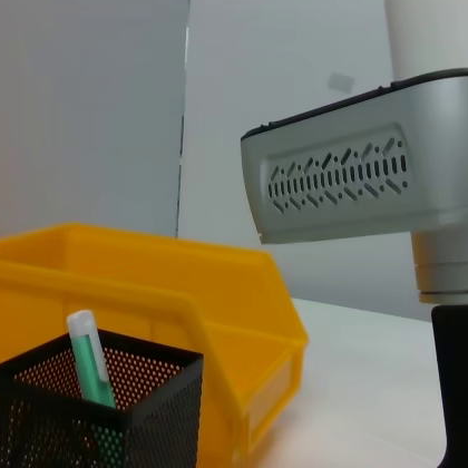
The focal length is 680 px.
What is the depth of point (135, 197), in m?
0.800
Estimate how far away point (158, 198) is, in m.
0.856
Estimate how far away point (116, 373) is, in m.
0.350
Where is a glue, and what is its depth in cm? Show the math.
Location: (91, 358)
Endpoints: (76, 363), (104, 357)
Span in pixels = √((104 - 76)² + (363 - 357)²) = 29 px
True span ≈ 1.4 cm
Depth = focal length × true span / span in pixels = 680 × 1.4 / 29 = 32.8 cm
